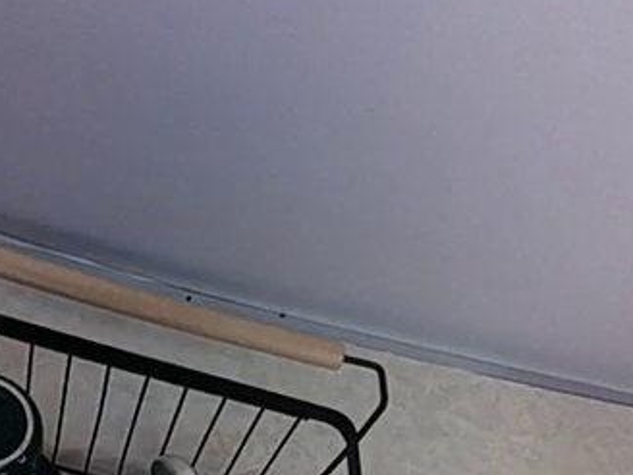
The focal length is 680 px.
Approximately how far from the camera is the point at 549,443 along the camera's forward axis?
72.7 cm

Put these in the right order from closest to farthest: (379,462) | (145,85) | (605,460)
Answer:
(145,85) → (379,462) → (605,460)

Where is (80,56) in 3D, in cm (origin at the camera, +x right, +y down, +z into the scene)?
(-19.1, -14.7, 51.9)

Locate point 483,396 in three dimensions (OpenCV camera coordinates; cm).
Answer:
(18.8, 17.9, 74.2)

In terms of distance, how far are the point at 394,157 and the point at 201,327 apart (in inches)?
10.87

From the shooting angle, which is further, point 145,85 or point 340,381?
point 340,381

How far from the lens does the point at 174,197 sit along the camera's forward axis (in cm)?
62.0

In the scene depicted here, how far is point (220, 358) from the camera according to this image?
64.1 centimetres

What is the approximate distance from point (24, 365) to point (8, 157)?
0.615 feet

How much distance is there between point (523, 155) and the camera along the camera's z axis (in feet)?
2.00

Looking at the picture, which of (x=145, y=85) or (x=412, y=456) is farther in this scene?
(x=412, y=456)

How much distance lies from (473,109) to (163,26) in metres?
0.27

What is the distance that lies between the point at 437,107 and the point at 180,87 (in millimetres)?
216

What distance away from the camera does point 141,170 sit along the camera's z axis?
1.960ft

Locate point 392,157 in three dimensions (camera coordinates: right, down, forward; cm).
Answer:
(6.8, -7.1, 60.4)

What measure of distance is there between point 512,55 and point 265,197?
0.834 feet

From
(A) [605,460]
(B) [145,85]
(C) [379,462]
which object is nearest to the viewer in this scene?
(B) [145,85]

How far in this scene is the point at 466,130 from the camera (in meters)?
0.59

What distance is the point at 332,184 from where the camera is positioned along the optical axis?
0.62 metres

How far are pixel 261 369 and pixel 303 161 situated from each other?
0.21 meters

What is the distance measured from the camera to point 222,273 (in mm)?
684

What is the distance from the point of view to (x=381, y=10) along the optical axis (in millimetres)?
511

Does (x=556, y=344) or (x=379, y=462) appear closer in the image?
(x=379, y=462)
